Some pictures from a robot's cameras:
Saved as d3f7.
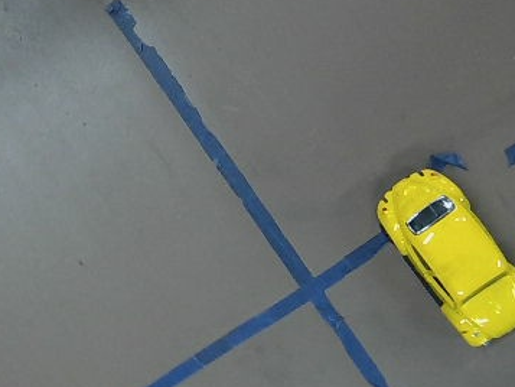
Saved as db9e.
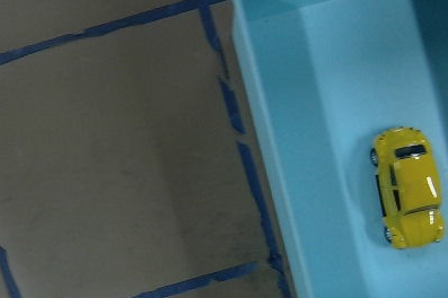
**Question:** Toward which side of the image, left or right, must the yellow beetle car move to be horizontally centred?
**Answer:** Left

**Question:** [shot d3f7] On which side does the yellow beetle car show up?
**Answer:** Right

